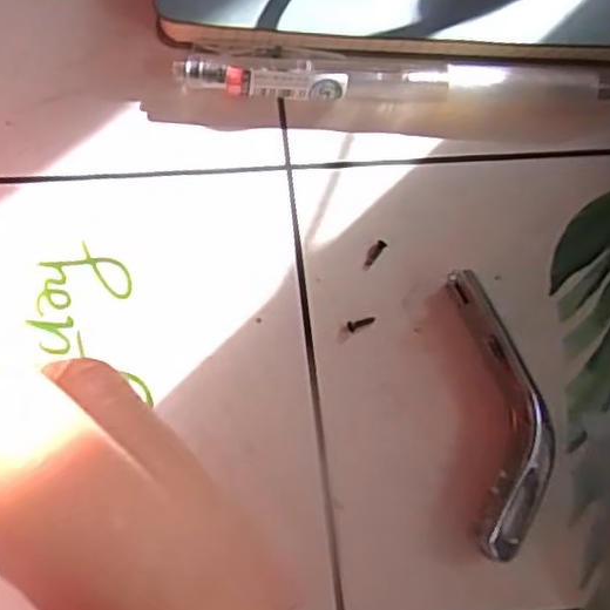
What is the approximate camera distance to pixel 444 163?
0.764 ft

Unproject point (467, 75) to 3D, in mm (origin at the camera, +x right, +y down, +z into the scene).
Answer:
(48, -69, 231)

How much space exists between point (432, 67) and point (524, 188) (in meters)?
0.045

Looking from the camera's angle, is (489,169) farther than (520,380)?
Yes

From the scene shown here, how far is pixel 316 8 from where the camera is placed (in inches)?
8.71

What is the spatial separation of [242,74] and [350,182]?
4.5 cm

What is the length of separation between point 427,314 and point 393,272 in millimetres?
15

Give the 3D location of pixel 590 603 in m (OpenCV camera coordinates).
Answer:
(0.068, 0.071, 0.208)

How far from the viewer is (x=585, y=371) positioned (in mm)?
223

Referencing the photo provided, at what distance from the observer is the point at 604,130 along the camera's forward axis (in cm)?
24.0

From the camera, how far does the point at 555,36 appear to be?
0.759 ft

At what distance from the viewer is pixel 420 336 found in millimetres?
218

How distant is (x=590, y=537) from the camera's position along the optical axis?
21.3cm

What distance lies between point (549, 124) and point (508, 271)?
0.161ft

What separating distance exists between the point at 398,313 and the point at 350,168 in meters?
0.045

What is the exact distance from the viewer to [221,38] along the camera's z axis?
8.74 inches

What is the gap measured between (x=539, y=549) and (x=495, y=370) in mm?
44

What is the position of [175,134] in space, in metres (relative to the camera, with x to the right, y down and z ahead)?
(-0.038, -0.050, 0.219)

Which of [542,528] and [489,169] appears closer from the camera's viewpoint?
[542,528]

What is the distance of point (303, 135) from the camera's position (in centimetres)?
22.4
